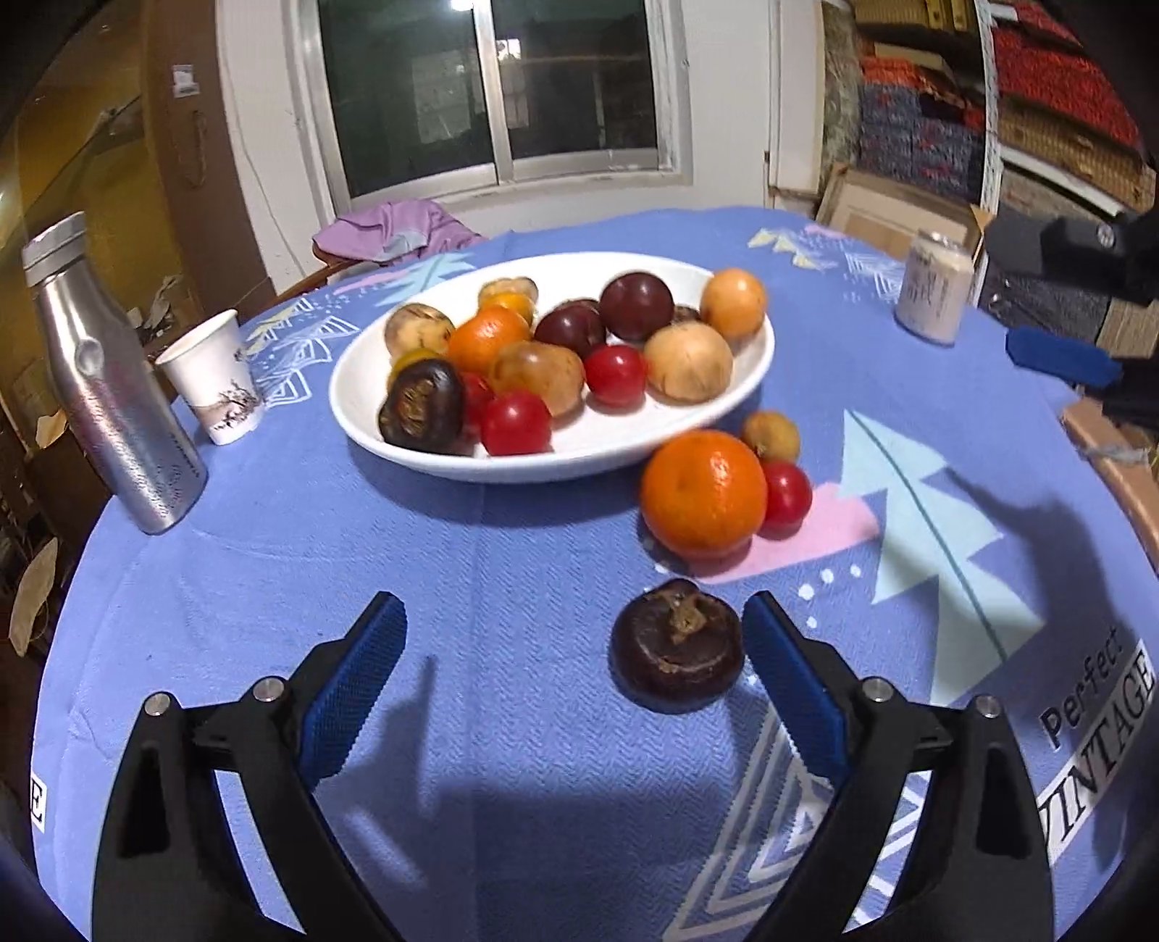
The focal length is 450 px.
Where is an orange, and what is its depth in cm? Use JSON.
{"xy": [702, 488], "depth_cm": 14.0}
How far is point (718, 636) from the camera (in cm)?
11.9
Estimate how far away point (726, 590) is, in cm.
15.1
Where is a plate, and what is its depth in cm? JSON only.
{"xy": [597, 430], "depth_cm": 20.9}
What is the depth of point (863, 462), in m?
0.188
